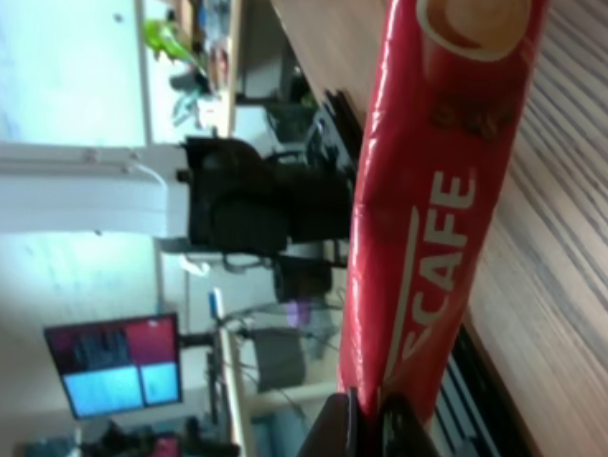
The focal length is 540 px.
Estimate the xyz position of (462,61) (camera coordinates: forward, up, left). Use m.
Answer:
(0.079, 0.025, -0.024)

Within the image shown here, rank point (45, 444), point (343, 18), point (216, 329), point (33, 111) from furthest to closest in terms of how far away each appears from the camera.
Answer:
point (45, 444), point (33, 111), point (216, 329), point (343, 18)

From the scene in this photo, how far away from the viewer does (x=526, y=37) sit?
77 millimetres

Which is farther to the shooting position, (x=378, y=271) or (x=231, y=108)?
(x=231, y=108)

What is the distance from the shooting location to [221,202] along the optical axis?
1.278 ft

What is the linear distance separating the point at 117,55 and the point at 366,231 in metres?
2.512

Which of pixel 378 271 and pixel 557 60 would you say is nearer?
pixel 378 271

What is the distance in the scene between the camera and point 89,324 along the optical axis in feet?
4.839

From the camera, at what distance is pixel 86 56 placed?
2.339m

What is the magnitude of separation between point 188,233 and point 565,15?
28.2cm

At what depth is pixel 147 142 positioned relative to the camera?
2676mm

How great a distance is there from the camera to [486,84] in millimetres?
79

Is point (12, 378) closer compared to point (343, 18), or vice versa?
point (343, 18)

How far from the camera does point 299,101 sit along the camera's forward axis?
93.85 inches

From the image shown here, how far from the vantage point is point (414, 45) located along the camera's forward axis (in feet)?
0.260

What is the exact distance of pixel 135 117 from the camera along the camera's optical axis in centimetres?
257.9

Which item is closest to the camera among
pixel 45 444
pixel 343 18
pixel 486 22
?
pixel 486 22

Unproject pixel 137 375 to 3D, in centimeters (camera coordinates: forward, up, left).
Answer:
(168.5, -44.2, 49.3)

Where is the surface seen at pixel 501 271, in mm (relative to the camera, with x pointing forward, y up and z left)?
(306, -25, -118)

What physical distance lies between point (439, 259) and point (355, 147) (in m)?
0.405

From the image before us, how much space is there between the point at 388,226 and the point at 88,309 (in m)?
3.504

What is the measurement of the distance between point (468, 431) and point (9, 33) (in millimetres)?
2434

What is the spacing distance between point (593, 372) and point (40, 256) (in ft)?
10.364
